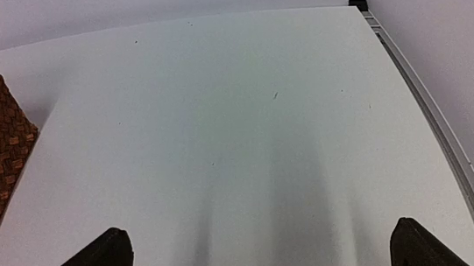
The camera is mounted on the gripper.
<question>I want to know the distance between the gripper fingertips and the woven basket at <9, 134>. Give it in cm. Roughly is fine. Answer in JSON.</question>
<answer>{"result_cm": 27}</answer>
